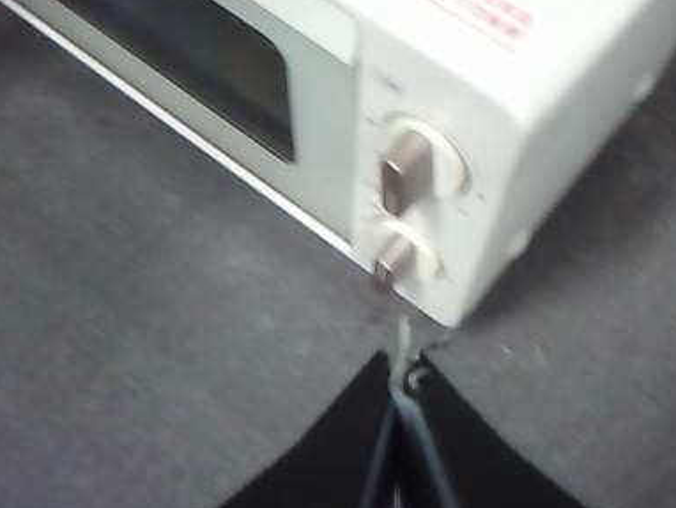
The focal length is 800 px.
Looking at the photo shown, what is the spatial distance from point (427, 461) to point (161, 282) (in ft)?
1.111

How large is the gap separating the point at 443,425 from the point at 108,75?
40.0cm

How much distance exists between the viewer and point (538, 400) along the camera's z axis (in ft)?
1.290

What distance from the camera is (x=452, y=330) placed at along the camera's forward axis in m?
0.410

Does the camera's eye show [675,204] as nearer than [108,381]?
No

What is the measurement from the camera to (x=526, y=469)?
3.60 inches

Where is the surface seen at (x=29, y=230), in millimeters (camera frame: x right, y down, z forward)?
(-160, -12, 431)

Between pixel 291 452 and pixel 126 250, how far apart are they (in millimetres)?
348

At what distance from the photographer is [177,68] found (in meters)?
0.373

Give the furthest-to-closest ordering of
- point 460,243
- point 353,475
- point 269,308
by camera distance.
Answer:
point 269,308 → point 460,243 → point 353,475

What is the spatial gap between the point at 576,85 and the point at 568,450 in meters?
0.212

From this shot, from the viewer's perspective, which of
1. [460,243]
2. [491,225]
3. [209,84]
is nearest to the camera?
[491,225]

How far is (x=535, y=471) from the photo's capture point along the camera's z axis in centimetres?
9.2

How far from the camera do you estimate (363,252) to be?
380mm

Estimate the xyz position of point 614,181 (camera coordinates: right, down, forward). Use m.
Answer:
(0.160, -0.042, 0.449)

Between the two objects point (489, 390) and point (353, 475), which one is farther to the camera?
point (489, 390)

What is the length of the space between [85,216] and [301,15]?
8.62 inches

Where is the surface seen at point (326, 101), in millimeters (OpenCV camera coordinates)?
(-4, -57, 296)

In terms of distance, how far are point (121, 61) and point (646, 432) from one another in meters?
0.326

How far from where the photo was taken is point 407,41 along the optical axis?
0.769 ft

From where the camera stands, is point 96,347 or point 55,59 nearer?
point 96,347

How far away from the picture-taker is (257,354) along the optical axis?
40.3 centimetres

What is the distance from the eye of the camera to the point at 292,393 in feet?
1.298
